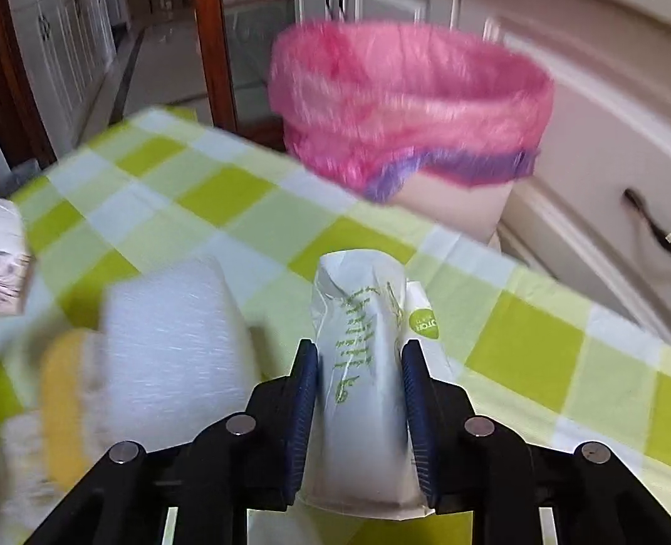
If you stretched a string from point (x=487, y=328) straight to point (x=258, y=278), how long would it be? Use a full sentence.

Going straight from point (x=487, y=328) to point (x=258, y=278) covers 13 cm.

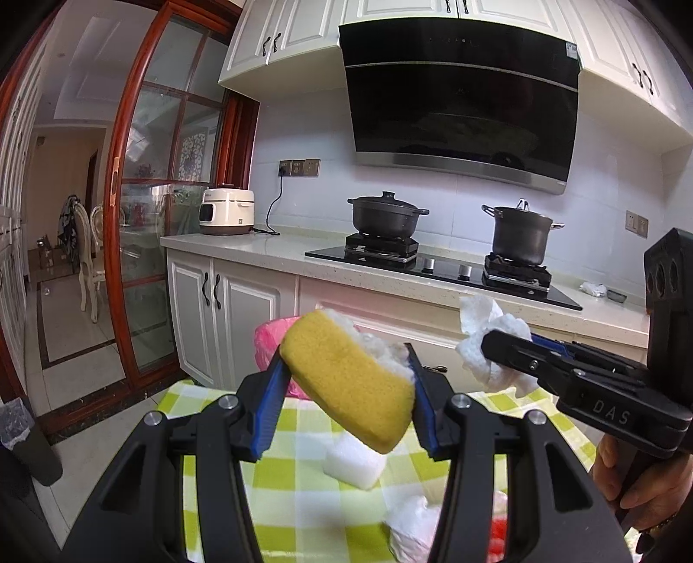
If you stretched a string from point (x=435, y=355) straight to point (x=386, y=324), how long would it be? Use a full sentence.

Going straight from point (x=435, y=355) to point (x=386, y=324) covers 15 cm.

